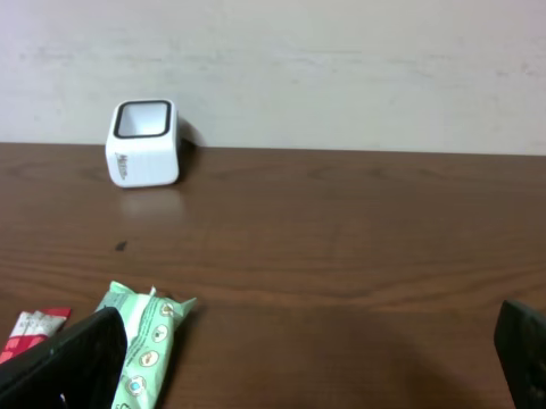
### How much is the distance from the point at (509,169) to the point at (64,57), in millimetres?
~676 mm

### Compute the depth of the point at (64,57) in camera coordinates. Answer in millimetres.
I'd say 560 mm.

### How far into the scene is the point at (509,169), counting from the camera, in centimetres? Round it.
Maybe 52 cm.

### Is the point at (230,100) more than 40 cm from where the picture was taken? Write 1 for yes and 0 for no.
1

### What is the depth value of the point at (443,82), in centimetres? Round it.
Estimated at 51 cm.

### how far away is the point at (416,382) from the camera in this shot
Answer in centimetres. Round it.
Estimated at 25 cm.

